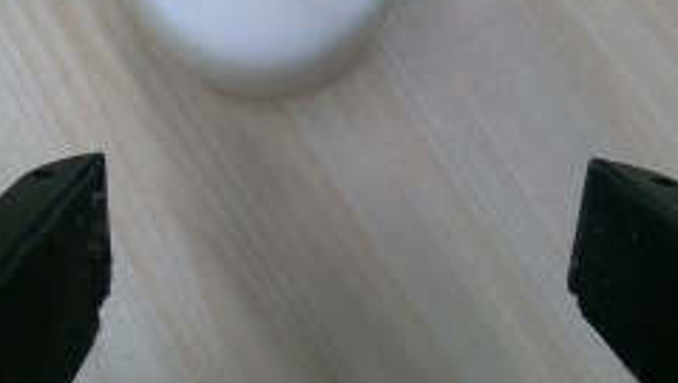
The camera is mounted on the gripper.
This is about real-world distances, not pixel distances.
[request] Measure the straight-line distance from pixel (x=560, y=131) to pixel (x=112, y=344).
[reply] 13.4cm
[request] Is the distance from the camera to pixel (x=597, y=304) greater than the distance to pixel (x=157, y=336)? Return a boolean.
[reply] False
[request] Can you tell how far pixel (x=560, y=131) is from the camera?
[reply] 17.7cm
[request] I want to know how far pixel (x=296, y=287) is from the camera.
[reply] 16.7cm
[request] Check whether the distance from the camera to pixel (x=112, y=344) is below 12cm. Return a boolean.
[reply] False
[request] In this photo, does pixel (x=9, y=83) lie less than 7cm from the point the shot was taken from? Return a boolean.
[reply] False
